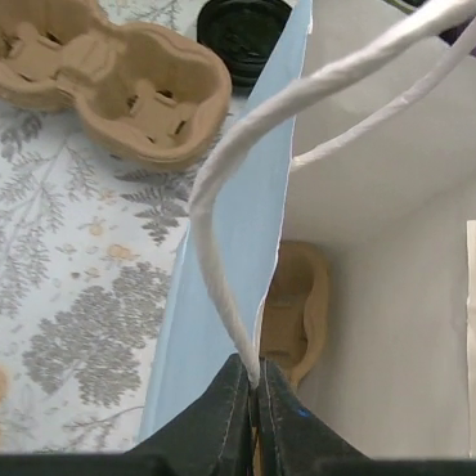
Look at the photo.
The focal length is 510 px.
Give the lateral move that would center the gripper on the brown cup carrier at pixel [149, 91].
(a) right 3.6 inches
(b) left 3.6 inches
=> b
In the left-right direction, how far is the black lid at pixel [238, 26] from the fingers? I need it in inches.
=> Left 0.8 inches.
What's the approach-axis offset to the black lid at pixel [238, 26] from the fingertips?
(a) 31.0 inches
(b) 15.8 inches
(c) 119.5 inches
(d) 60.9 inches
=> b
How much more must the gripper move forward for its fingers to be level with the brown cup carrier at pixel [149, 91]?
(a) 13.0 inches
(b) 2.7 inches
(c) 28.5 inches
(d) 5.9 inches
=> a
